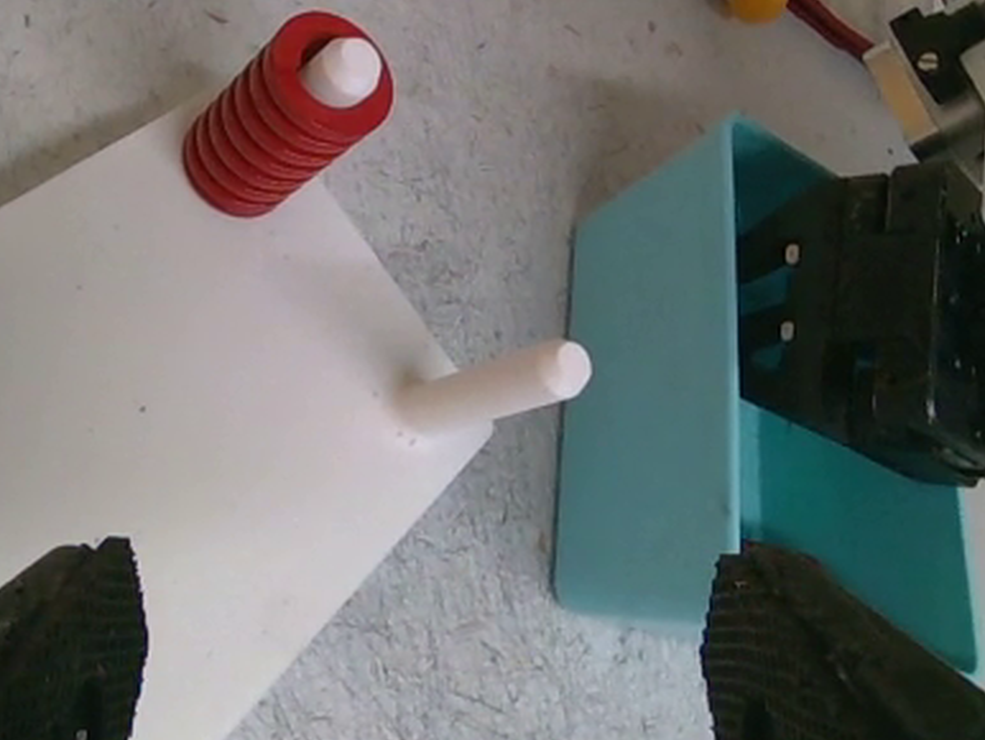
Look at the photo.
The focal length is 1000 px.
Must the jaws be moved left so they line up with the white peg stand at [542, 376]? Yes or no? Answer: no
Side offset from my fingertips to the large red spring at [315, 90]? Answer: left 26 millimeters
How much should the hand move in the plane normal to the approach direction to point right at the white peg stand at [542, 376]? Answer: right 23 millimeters; down 47 millimeters
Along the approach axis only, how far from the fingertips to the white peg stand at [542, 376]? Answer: 114 millimeters
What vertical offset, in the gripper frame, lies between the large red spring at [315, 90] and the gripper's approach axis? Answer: up 12 millimeters
